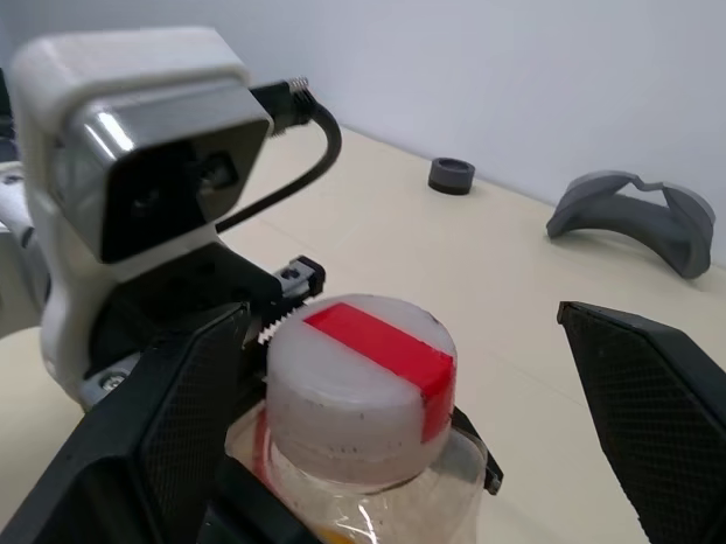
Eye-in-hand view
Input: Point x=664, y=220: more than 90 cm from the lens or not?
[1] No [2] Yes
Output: [1] No
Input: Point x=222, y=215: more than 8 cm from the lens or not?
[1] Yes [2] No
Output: [1] Yes
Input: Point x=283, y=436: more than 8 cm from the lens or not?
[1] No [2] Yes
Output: [2] Yes
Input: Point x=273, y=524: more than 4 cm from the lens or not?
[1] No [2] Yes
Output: [2] Yes
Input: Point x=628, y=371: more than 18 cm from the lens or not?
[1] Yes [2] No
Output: [2] No
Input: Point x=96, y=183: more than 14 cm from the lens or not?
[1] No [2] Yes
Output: [1] No
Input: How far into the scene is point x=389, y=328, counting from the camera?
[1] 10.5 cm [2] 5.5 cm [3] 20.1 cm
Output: [1] 10.5 cm
